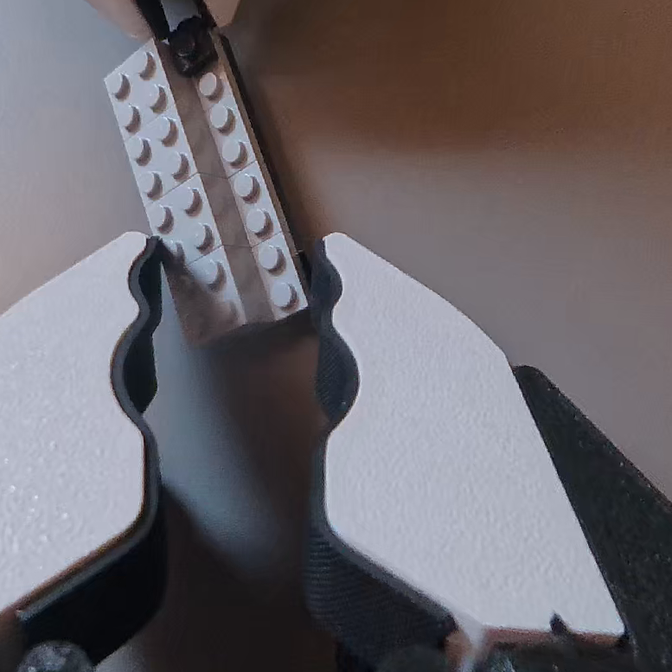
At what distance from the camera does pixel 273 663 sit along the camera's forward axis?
0.451ft

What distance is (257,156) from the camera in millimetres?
140

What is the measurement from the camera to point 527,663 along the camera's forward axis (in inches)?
2.59

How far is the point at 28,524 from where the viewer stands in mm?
69
